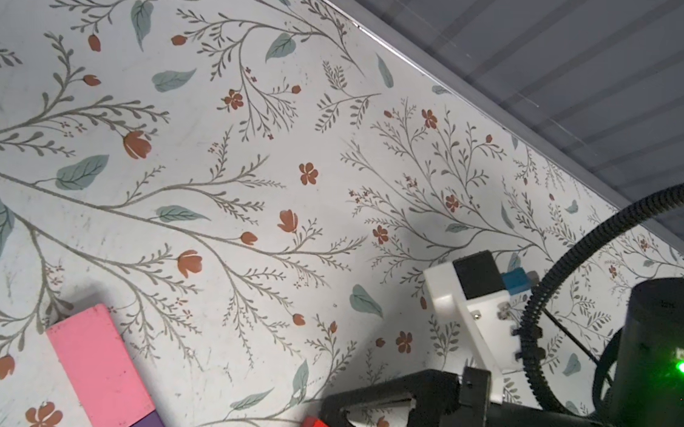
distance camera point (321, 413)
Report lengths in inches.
The depth is 9.7 inches.
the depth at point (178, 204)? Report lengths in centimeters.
Maybe 24.8 centimeters.
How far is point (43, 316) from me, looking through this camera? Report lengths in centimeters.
19.5 centimeters from the camera.
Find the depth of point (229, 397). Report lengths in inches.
Depth: 9.1 inches.
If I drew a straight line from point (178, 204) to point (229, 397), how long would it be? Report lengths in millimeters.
About 115 millimeters apart.
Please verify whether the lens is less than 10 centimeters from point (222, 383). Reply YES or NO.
NO
